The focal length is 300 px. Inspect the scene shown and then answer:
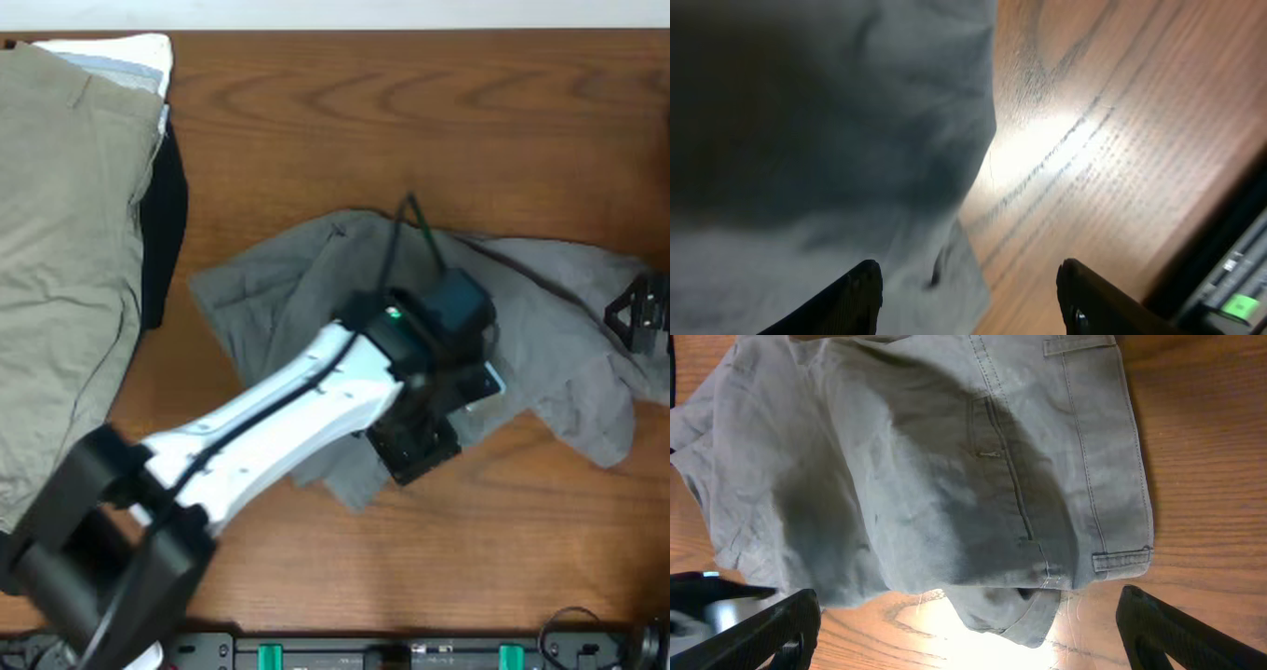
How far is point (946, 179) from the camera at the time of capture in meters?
0.155

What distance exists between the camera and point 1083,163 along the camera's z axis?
168 millimetres

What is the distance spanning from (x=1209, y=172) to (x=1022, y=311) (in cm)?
14.8

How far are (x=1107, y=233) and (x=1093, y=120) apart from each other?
2.96 inches

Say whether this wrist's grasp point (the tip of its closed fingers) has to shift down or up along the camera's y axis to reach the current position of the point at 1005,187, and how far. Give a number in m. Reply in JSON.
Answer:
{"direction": "up", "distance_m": 0.023}

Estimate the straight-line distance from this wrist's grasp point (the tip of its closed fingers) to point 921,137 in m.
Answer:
0.072

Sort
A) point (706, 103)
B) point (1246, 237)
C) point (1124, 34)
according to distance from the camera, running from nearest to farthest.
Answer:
point (706, 103) → point (1124, 34) → point (1246, 237)

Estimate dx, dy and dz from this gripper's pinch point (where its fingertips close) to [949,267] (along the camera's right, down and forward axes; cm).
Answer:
(-1.2, 2.4, 8.1)

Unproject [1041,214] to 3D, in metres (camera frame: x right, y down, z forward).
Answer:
(0.041, 0.027, 0.175)

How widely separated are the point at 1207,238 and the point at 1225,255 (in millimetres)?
14

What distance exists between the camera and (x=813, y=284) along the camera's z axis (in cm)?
15.4

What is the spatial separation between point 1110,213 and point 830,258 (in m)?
0.160

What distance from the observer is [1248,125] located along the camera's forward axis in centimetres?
17.8

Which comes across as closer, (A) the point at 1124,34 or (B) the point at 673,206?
(B) the point at 673,206

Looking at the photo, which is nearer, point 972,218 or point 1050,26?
point 1050,26

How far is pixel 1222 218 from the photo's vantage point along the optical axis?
0.199 meters

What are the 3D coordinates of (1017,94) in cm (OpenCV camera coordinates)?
(2.3, -3.6, 14.8)

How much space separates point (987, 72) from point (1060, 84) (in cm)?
3.8

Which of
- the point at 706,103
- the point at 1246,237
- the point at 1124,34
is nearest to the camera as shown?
the point at 706,103

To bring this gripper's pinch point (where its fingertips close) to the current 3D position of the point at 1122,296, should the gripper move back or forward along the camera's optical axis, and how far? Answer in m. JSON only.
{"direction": "back", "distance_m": 0.027}

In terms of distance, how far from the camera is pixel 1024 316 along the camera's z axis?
7.97 inches

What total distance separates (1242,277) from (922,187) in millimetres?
217

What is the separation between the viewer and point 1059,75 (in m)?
0.148

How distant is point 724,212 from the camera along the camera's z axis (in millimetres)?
131

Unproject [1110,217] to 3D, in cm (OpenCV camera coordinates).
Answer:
(8.6, 3.0, 18.5)

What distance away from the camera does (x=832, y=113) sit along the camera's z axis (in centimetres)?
13.0
